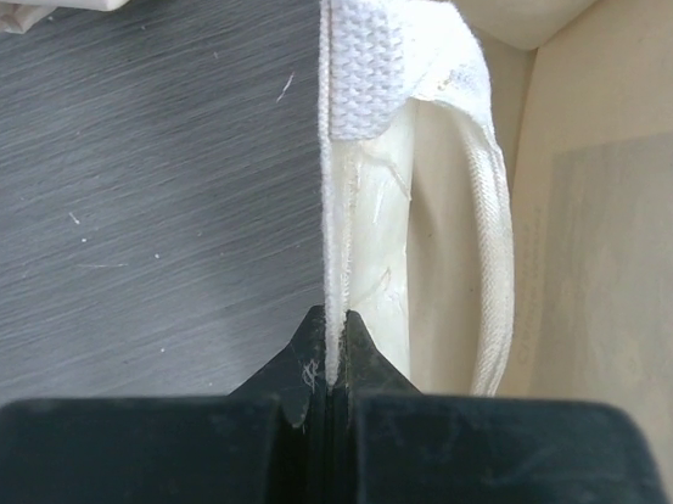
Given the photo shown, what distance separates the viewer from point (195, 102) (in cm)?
35.5

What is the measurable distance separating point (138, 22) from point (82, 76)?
0.187ft

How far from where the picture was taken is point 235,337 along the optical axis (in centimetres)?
36.9

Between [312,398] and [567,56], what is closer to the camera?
[312,398]

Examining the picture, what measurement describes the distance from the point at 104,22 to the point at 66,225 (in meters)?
0.152

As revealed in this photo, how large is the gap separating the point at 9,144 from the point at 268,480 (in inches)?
15.92

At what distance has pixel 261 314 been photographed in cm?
36.9

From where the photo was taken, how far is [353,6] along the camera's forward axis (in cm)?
8.6

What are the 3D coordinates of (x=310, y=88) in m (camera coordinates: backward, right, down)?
(-0.357, -0.019, -0.122)

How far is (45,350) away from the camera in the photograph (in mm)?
364

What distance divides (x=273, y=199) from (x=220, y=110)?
7.6cm

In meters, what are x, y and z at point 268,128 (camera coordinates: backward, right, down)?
(-0.359, -0.051, -0.092)

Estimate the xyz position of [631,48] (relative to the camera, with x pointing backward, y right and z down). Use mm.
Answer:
(-250, 155, -107)

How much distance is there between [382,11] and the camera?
0.087m

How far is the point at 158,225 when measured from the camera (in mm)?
361

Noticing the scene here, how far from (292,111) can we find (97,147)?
0.484 ft

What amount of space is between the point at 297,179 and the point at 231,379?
0.163m

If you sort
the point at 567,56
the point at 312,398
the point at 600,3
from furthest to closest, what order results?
1. the point at 567,56
2. the point at 600,3
3. the point at 312,398

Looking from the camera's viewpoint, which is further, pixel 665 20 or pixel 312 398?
pixel 665 20

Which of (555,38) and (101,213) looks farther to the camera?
(101,213)

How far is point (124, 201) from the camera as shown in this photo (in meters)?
0.358

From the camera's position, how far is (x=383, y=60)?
0.089 m

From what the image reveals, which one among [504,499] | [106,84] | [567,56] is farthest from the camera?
[106,84]
